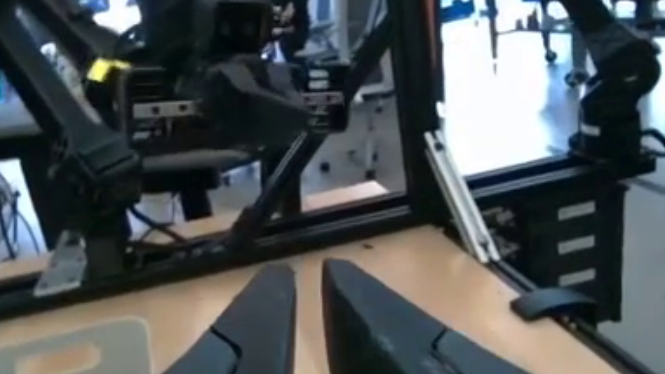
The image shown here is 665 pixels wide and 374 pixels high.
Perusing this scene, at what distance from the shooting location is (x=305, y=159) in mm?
598

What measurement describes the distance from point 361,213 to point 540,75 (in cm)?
394.7

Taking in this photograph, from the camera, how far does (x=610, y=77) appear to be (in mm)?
667

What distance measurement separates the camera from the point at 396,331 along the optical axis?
0.252 feet

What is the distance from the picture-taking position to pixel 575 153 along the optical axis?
0.74 m

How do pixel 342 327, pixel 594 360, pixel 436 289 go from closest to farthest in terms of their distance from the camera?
pixel 342 327 < pixel 594 360 < pixel 436 289

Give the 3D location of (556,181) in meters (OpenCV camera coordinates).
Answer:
(0.247, -0.006, 0.674)

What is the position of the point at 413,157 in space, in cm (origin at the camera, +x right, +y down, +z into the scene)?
(8.5, -3.2, 63.1)

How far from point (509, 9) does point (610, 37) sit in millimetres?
3904

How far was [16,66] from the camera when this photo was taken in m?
0.54

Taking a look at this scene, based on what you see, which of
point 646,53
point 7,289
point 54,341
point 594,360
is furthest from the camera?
point 646,53

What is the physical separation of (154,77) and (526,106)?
11.166 feet

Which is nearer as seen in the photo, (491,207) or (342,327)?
(342,327)

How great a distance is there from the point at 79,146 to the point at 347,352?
520 mm

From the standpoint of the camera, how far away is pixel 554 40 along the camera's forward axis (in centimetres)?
449.3

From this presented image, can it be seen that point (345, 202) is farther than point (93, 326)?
Yes

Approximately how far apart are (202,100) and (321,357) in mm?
219

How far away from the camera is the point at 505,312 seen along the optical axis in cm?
47.9

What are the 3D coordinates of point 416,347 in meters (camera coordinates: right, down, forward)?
(0.010, 0.020, 0.072)

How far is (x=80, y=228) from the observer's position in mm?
569

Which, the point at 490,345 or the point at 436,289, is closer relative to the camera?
the point at 490,345

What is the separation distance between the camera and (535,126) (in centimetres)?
315.5

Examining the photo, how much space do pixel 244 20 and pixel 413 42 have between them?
23.5cm
